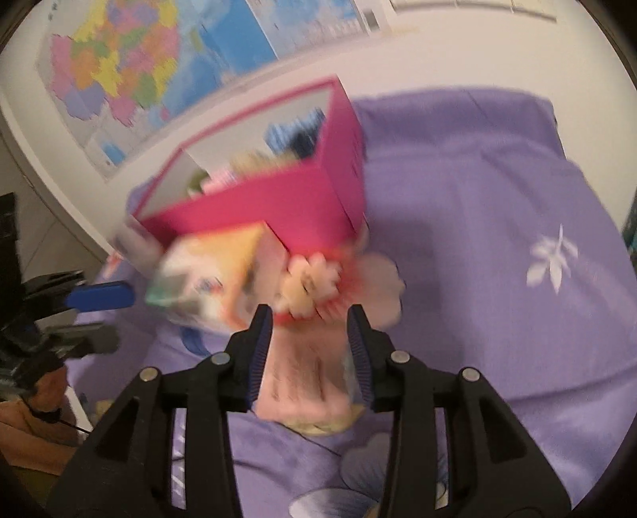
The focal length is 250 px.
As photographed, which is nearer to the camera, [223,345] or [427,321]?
[427,321]

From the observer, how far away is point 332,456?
0.113m

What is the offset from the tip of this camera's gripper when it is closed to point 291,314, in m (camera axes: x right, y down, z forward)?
(-0.016, 0.016, 0.068)

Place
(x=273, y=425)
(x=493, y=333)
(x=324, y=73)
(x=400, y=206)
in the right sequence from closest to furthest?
(x=493, y=333) < (x=273, y=425) < (x=400, y=206) < (x=324, y=73)

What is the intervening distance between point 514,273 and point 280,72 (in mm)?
373

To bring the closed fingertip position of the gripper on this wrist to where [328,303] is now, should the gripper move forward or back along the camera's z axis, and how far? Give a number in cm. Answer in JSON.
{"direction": "forward", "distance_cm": 6.0}

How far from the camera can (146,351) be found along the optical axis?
0.236 m

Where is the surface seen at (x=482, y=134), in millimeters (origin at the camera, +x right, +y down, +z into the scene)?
(230, -154, 238)

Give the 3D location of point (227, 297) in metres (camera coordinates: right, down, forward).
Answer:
(-0.057, 0.032, 0.163)

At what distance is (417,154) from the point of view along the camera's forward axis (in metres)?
0.269

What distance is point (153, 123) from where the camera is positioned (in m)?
0.406

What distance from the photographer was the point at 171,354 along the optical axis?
0.217 m

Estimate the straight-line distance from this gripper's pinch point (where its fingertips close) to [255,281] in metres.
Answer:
0.073

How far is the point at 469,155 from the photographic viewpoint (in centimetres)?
22.4

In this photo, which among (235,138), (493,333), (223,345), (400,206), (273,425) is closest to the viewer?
(493,333)

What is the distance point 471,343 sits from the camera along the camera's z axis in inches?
4.85

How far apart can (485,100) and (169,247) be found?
45.2cm

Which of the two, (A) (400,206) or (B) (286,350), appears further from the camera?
(A) (400,206)

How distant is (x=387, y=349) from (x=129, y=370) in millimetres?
322

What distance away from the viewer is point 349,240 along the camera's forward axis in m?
0.213

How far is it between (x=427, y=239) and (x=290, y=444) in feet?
0.615

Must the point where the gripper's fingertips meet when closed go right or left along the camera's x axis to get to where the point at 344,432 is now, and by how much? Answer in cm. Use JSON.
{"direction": "right", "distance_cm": 2.0}

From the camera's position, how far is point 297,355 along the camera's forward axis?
0.509 feet

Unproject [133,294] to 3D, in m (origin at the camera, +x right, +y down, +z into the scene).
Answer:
(-0.114, 0.028, 0.128)

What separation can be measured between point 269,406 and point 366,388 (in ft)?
0.331

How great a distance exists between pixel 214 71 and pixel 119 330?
44.1cm
